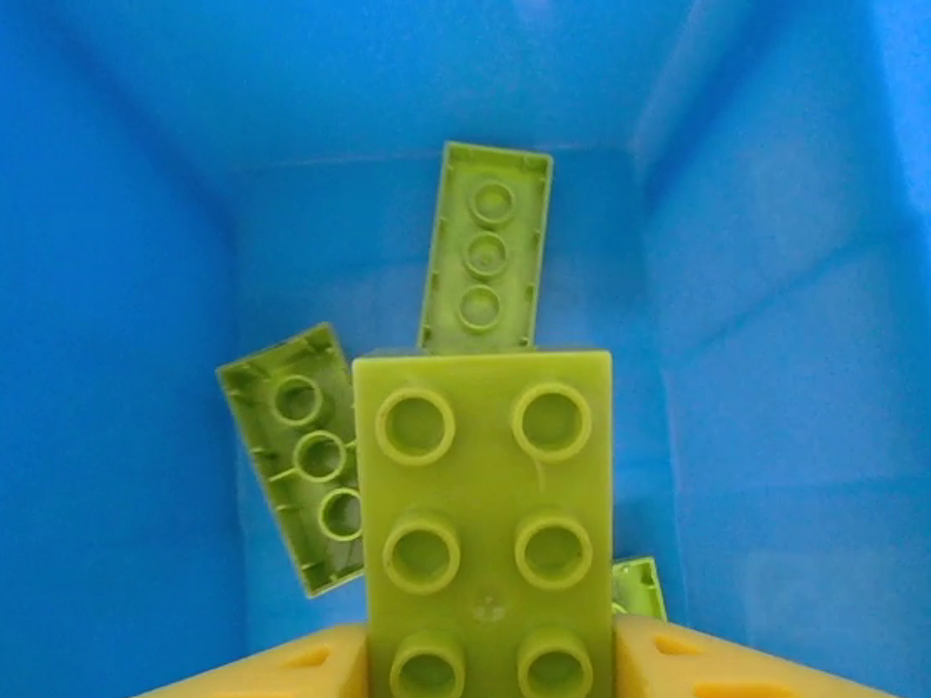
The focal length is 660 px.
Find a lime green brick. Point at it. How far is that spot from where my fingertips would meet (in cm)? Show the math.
Where the fingertips would meet: at (492, 650), depth ≈ 9.3 cm
Lime green brick: at (484, 447), depth ≈ 8.1 cm
Forward = object depth − fingertip depth = 8.1 − 9.3 = -1.2 cm
Right of the fingertips ≈ -0.1 cm
Down from the fingertips ≈ -3.0 cm
Straight-line distance = √(forward² + right² + down²) = √((-1.2)² + (-0.1)² + (-3.0)²) = 3.2 cm
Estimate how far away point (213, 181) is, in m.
0.18
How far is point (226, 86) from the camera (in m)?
0.16
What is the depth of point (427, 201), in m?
0.20
